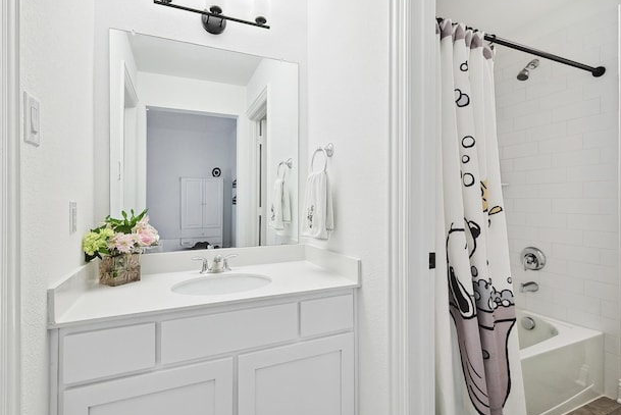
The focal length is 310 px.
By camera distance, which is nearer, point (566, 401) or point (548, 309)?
point (566, 401)

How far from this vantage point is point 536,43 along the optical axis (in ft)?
7.17

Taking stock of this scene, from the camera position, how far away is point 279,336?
3.95 ft

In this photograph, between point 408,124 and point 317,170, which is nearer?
point 408,124

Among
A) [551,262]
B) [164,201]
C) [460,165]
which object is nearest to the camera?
[460,165]

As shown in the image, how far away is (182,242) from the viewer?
161 cm

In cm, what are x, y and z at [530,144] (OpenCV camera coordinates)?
(154, -44, 221)

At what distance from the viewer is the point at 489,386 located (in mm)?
1282

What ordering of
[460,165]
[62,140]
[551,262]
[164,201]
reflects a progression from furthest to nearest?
[551,262]
[164,201]
[460,165]
[62,140]

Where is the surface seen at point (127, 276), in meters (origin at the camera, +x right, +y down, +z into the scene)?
(-0.77, 0.29, 1.31)

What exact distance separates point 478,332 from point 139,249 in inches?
56.2

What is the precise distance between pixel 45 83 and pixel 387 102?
1077 millimetres

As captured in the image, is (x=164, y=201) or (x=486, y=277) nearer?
(x=486, y=277)

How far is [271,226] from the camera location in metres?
1.81

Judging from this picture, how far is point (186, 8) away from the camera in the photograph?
1569mm

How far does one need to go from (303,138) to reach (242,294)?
1040 millimetres

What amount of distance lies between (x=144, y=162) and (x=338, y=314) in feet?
3.88

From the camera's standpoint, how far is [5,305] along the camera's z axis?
657mm

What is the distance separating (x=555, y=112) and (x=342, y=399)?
220cm

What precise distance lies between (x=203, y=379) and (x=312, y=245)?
0.88 meters

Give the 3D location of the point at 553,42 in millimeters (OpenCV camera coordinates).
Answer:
(1622, -1106, 2112)

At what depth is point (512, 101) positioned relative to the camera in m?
2.30

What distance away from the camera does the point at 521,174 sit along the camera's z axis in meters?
2.27
